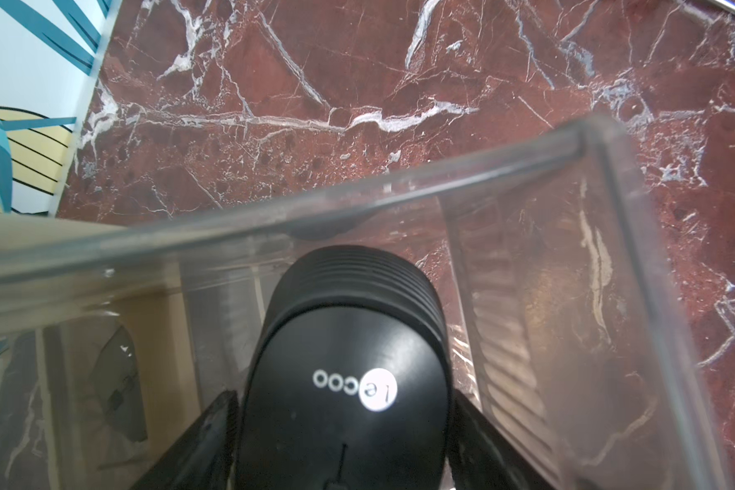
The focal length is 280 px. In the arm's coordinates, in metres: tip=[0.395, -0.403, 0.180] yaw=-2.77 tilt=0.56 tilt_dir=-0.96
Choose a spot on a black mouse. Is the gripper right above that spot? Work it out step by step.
Black mouse: pixel (350, 325)
Where the gripper would land: (338, 401)
Gap right in the picture ≈ 0.006 m
Gap up in the picture ≈ 0.028 m
Picture right, in the arm's axes = (cos(yaw), sin(yaw)) = (cos(-2.77), sin(-2.77)) = (-0.932, -0.363)
Picture up, in the arm's axes = (-sin(yaw), cos(yaw)) = (0.363, -0.932)
Move = gap right × picture right + gap up × picture up = 0.006 × (-0.932, -0.363) + 0.028 × (0.363, -0.932) = (0.005, -0.028) m
New position = tip + move = (0.395, -0.403) + (0.005, -0.028) = (0.400, -0.431) m
Distance to move = √(0.005² + (-0.028)²) = 0.028 m
Lined up (within 0.02 m)? 0.028 ≥ 0.02, so no
